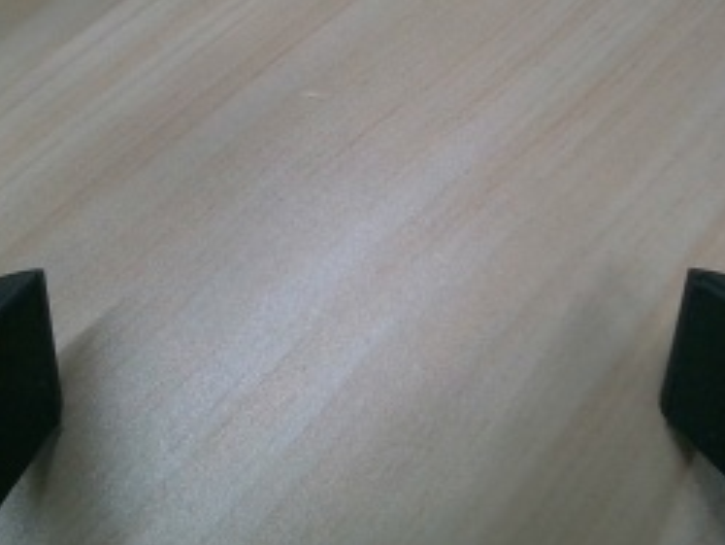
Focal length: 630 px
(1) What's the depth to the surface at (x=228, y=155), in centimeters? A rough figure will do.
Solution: 15
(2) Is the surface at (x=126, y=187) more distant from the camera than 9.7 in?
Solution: no
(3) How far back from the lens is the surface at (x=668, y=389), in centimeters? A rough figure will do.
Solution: 10
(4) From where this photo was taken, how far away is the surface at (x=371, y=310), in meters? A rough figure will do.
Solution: 0.14
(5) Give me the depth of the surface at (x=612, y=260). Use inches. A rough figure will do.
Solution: 6
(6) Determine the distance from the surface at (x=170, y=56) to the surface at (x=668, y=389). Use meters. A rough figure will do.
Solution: 0.14
